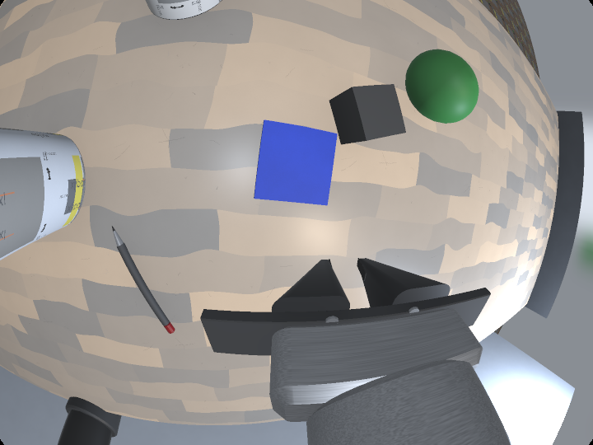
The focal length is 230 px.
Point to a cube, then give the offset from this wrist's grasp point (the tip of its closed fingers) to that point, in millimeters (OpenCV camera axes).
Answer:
(367, 113), offset (17, -93, -3)

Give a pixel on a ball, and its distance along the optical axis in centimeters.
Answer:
(441, 86), 12.1 centimeters

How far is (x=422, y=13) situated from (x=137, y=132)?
312 millimetres

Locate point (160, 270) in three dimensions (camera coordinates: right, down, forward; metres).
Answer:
(-0.104, 0.037, 0.150)

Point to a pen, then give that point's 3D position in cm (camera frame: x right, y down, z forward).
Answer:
(142, 283), at (-11.8, 4.7, 14.2)

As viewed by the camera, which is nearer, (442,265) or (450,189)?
(450,189)

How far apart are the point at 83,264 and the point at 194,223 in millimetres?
112

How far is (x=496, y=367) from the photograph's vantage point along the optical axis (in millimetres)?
439

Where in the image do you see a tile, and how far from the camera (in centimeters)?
[295, 163], 15.8 centimeters

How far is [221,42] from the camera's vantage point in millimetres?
123

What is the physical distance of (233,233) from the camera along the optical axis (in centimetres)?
16.0

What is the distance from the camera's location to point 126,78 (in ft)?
0.359

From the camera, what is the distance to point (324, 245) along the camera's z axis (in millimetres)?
183

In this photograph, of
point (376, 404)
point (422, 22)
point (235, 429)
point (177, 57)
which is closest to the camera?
point (376, 404)

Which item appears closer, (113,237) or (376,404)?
(376,404)

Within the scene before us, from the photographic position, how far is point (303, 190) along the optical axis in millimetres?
164

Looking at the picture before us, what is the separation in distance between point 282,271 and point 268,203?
0.055 meters

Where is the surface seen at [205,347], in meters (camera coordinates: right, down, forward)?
(-0.083, 0.114, 0.176)

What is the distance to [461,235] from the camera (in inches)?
9.32

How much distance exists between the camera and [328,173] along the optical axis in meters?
0.166

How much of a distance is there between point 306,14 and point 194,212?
7.14 inches
